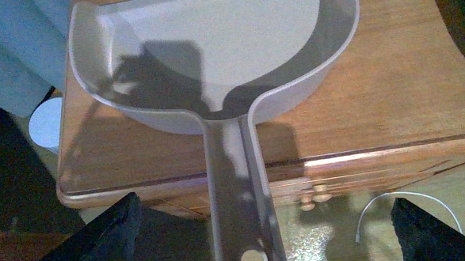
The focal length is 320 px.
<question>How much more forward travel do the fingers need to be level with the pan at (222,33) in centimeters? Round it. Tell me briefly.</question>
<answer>The pan at (222,33): 22 centimeters.</answer>
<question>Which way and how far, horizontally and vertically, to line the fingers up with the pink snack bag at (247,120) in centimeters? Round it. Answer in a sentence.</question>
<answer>I can't spot any pink snack bag.</answer>
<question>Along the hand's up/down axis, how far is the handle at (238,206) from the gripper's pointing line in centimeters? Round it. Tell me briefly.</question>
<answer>Estimate: 4 centimeters down.</answer>
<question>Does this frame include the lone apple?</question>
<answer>No.</answer>
